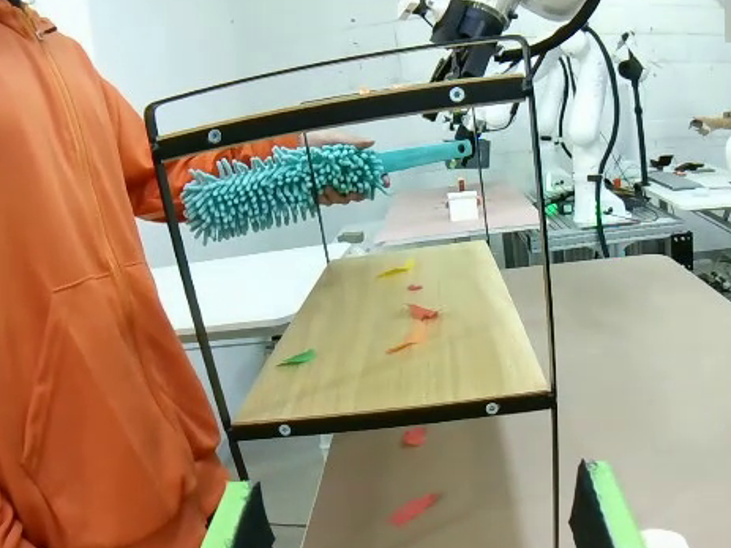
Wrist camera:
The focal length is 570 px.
| the surface at (x=690, y=92) depth estimate | 318.6 centimetres. |
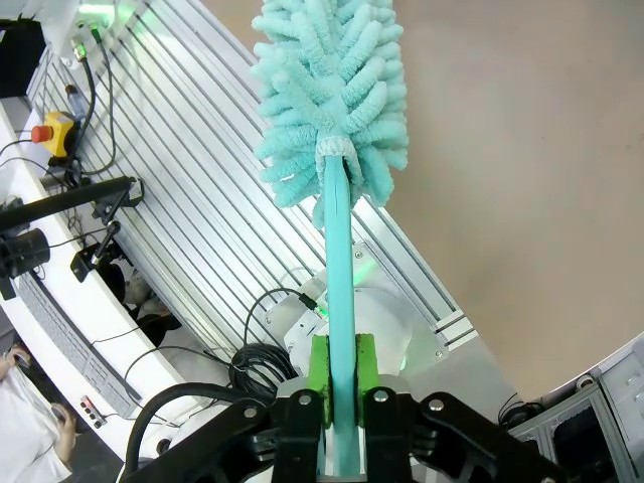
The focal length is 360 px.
| the surface at (x=267, y=363) depth estimate | 65.9 centimetres. |
